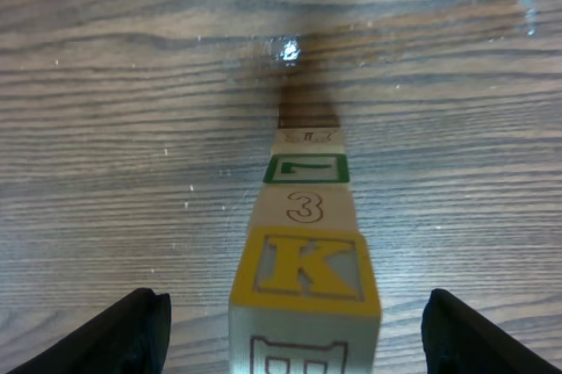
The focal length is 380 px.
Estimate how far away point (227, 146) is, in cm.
18.7
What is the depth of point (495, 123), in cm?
17.0
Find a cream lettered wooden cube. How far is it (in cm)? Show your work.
Position in the image: (305, 309)
Endpoints: (230, 306), (380, 306)
Apparent size = 380 − 230 = 150 px
Real size ≈ 3.0 cm
Depth = focal length × real size ÷ apparent size = 380 × 3.0 ÷ 150 = 7.6 cm
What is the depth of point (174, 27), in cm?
16.7
